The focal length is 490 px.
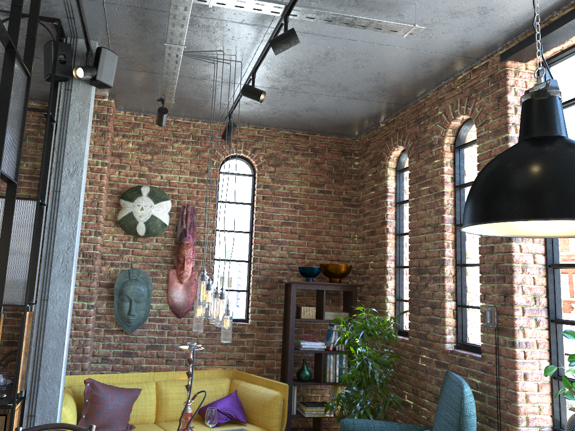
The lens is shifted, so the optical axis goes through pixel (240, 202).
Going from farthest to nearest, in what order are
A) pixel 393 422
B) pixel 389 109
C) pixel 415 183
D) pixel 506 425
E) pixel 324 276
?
pixel 324 276
pixel 389 109
pixel 415 183
pixel 393 422
pixel 506 425

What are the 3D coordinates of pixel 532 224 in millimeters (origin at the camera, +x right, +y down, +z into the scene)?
(1111, 82, 1885)

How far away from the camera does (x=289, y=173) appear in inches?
212

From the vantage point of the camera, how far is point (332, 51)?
11.8 feet

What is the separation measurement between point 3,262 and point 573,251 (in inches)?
129

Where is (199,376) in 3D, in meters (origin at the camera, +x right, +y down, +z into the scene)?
(-0.39, 1.69, 4.79)

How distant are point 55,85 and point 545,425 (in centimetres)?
389

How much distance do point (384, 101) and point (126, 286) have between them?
298cm

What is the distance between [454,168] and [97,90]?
320 centimetres

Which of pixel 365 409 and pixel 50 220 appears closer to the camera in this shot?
pixel 50 220

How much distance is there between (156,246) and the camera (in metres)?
4.99

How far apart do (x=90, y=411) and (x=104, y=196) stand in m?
1.86

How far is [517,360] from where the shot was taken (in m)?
3.05

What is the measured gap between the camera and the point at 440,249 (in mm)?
3900

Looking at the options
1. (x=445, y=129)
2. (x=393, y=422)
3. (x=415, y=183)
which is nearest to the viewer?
(x=393, y=422)

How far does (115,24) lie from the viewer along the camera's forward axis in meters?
3.37

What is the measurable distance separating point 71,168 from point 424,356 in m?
3.10

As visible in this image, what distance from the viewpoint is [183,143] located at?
5198 millimetres

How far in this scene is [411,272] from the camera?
4259 mm

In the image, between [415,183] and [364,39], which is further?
[415,183]

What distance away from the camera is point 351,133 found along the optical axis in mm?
5514

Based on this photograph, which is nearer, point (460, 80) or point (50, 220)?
point (50, 220)

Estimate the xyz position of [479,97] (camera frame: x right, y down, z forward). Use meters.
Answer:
(1.72, -0.76, 3.57)
